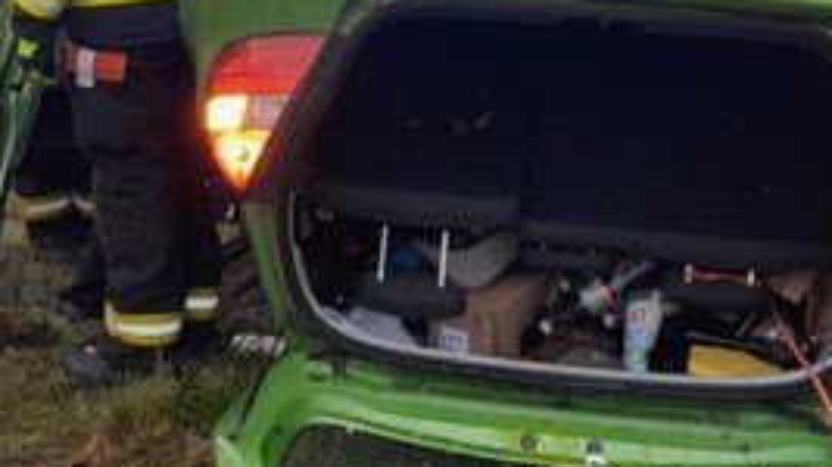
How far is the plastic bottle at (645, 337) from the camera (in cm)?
337.5
